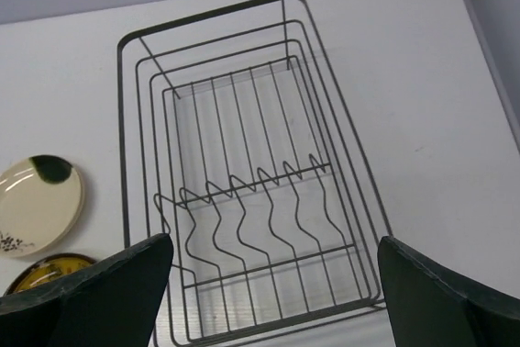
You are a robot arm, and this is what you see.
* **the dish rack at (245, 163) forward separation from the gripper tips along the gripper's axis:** 27.4 centimetres.
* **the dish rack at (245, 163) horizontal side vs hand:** Left.
